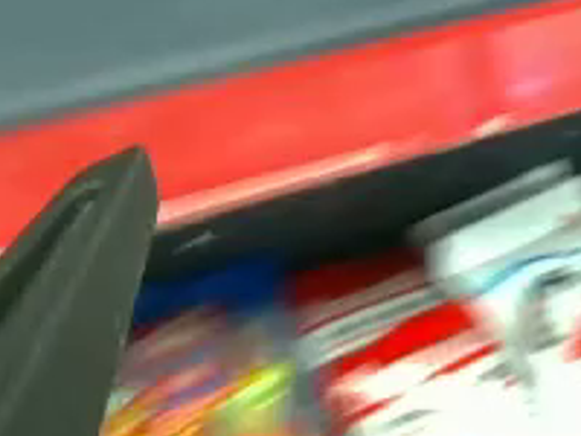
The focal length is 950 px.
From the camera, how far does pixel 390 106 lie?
1.068 feet

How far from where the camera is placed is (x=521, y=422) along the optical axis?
644mm

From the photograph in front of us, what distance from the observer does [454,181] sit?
801mm

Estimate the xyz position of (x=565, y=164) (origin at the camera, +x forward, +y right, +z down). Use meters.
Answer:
(0.814, 0.245, -0.047)

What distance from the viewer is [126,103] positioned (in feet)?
1.033

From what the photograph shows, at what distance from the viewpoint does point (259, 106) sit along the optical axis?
0.319 m

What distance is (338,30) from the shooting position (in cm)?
32.5

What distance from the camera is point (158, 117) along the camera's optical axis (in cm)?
31.5

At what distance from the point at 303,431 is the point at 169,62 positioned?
0.396m

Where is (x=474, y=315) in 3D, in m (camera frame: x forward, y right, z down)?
(0.691, 0.138, 0.074)

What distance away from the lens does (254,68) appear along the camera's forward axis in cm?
31.8

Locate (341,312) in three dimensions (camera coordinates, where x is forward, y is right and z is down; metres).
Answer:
(0.742, 0.042, 0.075)

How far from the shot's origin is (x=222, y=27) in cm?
33.8
